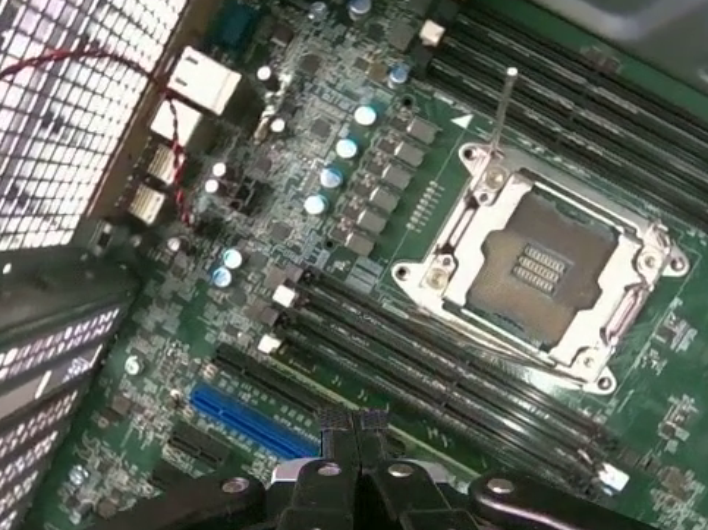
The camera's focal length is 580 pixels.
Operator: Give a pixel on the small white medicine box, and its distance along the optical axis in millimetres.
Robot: I don't see a small white medicine box.
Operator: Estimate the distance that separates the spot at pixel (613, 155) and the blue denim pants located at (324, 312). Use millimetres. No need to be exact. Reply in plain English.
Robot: I can't find the blue denim pants in this picture.
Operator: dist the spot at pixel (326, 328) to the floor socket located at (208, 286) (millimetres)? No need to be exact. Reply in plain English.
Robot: I can't find the floor socket in this picture.
